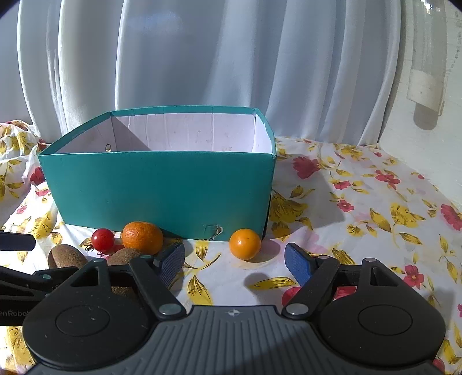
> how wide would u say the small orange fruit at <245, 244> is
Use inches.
around 1.3 in
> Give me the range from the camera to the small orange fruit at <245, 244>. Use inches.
around 8.2 in
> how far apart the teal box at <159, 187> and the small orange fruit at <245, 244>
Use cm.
around 10.0 cm
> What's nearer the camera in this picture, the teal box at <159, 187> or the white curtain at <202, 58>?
the teal box
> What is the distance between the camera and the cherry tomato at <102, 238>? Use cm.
around 20.4 cm
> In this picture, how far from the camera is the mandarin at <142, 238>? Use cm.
around 19.4 cm
